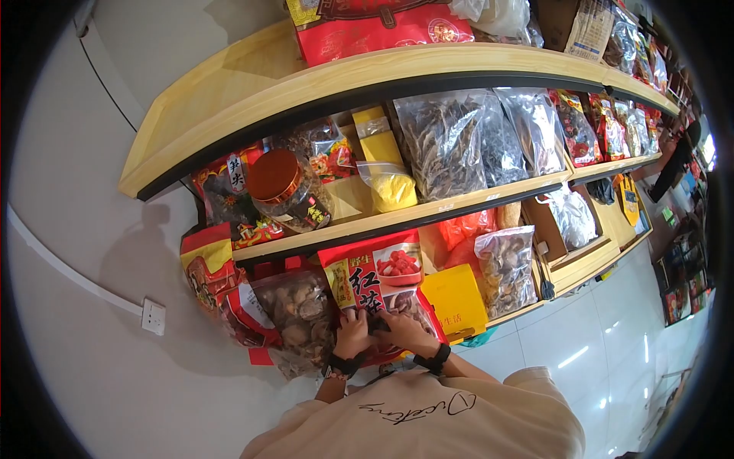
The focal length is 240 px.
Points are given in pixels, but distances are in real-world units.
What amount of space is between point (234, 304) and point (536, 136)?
961mm

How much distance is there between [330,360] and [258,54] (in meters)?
0.697

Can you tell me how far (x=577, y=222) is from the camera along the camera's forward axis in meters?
0.658

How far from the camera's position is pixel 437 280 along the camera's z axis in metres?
0.628

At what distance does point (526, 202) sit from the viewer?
84.2 centimetres

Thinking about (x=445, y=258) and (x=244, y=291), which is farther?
(x=445, y=258)

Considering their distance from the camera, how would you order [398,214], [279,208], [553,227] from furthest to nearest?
[553,227]
[398,214]
[279,208]

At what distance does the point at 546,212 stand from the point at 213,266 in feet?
3.707

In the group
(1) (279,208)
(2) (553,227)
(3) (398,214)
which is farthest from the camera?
(2) (553,227)

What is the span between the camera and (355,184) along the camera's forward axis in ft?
2.136

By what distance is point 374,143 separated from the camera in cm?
59.1

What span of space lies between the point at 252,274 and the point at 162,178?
0.563 meters

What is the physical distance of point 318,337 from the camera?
0.541 m

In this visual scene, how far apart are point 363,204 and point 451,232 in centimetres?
39.0

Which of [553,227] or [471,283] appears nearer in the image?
[471,283]

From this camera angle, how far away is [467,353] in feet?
3.761

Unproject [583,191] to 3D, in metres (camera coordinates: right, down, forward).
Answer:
(0.999, -0.151, 0.711)

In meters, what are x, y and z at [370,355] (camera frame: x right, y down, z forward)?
(0.015, 0.316, 0.504)

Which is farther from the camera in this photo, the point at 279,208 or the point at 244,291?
the point at 244,291

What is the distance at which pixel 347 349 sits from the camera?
16.74 inches

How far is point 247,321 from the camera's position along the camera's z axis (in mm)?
548

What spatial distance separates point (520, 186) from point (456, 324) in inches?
16.56

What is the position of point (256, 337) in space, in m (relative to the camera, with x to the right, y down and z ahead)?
(-0.287, 0.301, 0.523)
